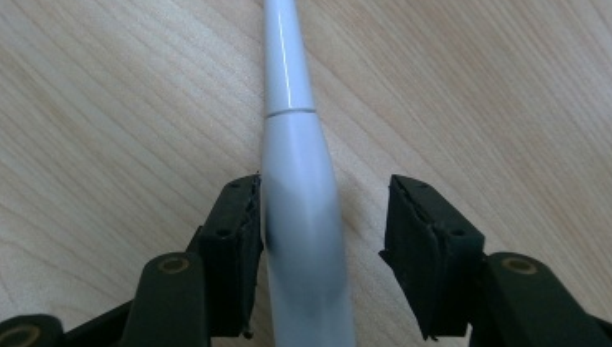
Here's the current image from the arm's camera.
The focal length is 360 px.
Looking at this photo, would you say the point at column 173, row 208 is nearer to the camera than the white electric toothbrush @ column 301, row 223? No.
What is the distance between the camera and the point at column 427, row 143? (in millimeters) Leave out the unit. 132
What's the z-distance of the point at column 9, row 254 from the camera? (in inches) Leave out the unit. 4.3
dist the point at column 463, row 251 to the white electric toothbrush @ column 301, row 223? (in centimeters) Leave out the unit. 3.7
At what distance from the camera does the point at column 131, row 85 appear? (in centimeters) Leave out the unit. 11.8
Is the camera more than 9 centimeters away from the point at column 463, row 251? No.
